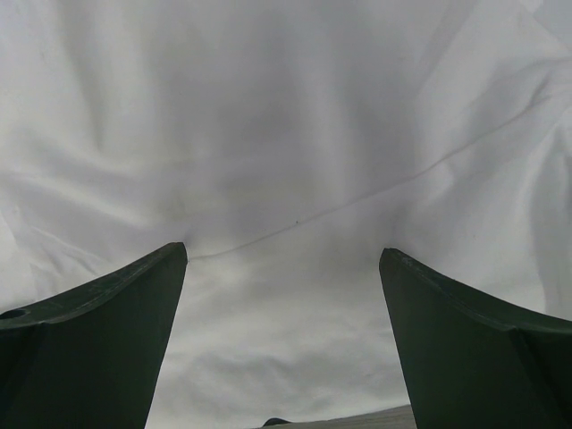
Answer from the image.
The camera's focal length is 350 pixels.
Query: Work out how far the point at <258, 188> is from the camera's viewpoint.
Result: 15.6cm.
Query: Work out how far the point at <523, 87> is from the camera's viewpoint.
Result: 12.6cm.
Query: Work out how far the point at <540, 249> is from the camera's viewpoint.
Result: 14.7cm.
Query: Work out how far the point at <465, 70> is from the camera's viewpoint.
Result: 12.7cm.
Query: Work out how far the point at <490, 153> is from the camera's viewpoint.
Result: 13.6cm.
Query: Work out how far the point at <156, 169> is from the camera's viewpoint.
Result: 16.0cm.
